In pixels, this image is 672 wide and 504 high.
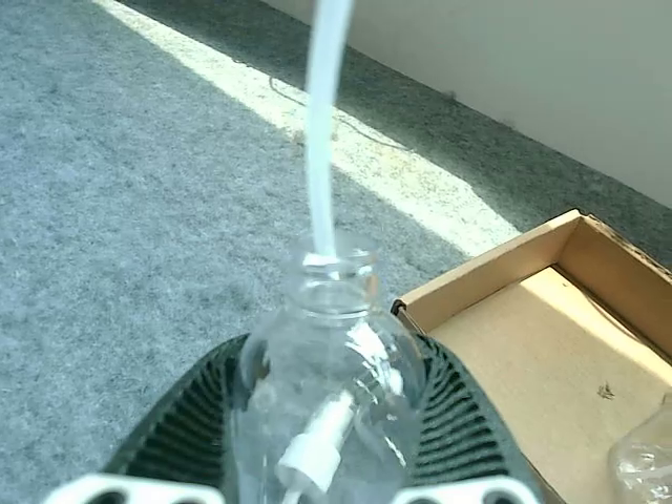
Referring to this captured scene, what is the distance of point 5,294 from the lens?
0.231 m

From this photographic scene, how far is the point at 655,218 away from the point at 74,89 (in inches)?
18.22

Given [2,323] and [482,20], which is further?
[482,20]

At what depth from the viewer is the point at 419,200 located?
1.112 ft

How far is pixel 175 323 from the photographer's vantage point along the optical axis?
0.235 m

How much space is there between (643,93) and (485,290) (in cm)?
22.6

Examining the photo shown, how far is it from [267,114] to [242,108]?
2.1 centimetres

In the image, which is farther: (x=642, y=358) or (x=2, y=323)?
(x=642, y=358)

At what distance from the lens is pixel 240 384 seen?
10.0 centimetres

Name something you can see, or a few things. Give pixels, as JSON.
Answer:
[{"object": "bottle", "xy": [338, 289]}]

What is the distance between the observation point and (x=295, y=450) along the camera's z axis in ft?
0.295

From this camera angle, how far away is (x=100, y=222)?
27.3cm

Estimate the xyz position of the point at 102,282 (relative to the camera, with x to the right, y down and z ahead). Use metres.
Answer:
(-0.126, 0.016, 0.244)

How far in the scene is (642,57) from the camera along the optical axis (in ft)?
1.151

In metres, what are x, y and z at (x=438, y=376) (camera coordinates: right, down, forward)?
(0.019, 0.026, 0.099)

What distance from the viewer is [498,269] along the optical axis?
10.17 inches

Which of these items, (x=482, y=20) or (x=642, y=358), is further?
(x=482, y=20)

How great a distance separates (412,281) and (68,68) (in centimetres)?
32.9
